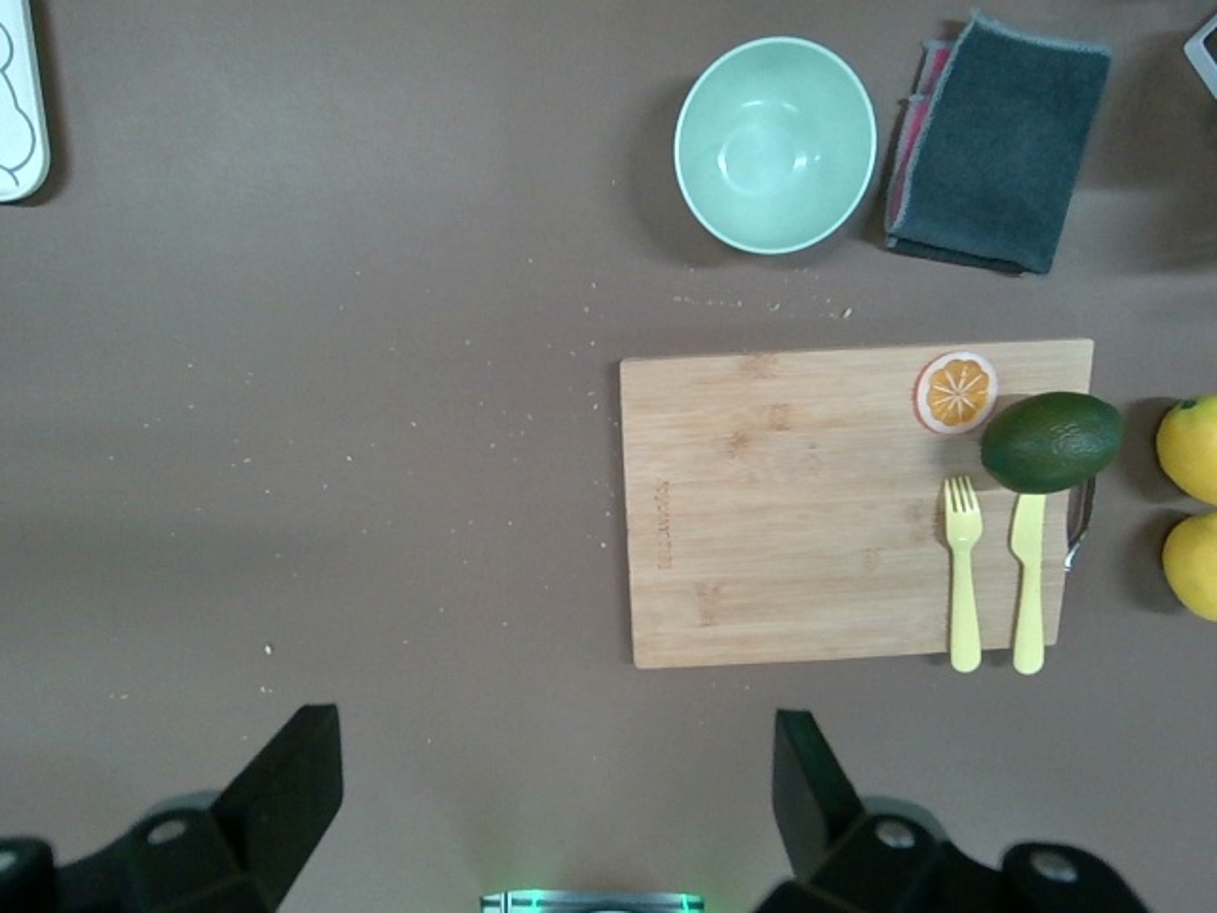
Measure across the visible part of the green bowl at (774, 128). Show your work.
Physical span ≈ 11.8 cm
Opposite edges: (676, 145), (875, 145)
Apparent span = 875 - 676 = 199 px
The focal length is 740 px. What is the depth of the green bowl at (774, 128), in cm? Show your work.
Depth = focal length · physical span / apparent span = 740 · 11.8 / 199 = 43.9 cm
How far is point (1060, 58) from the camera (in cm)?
45.5
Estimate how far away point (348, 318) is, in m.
0.507
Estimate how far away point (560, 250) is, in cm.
49.6
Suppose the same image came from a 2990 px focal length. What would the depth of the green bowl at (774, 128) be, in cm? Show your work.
Depth = focal length · physical span / apparent span = 2990 · 11.8 / 199 = 177.3 cm
